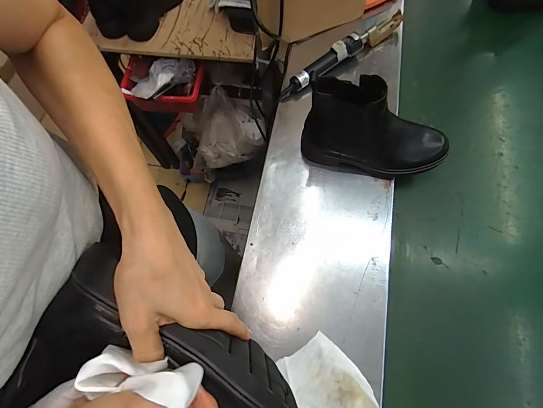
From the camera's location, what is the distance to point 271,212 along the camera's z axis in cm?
53.8

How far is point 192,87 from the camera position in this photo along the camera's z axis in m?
0.828

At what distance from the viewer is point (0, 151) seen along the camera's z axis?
6.00 inches

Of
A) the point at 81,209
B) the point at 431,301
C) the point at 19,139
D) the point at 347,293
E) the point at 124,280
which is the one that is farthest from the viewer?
the point at 431,301

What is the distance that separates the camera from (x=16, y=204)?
6.23 inches

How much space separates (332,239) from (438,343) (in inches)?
9.50

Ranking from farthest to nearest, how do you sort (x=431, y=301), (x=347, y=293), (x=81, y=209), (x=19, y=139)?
(x=431, y=301)
(x=347, y=293)
(x=81, y=209)
(x=19, y=139)

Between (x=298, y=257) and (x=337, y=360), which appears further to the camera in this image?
(x=298, y=257)

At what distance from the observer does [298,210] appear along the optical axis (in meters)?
0.534

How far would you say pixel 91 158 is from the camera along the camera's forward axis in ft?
0.811

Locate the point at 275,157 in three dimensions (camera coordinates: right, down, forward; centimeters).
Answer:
(0.8, -8.8, 58.1)

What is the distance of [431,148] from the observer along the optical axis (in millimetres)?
531

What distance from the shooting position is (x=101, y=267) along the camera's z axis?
24.5 centimetres

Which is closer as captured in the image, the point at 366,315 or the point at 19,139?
the point at 19,139

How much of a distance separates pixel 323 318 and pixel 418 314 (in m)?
0.189

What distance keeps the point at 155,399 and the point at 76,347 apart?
92 millimetres

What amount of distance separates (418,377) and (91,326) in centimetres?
49.0

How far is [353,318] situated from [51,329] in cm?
37.2

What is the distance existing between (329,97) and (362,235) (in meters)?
0.223

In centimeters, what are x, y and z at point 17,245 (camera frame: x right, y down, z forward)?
(-13.5, 2.2, 16.6)

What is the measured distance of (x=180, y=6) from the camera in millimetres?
846

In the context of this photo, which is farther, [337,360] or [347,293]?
[347,293]

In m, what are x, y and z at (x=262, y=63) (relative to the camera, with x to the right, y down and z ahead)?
(-0.020, -0.323, 0.717)
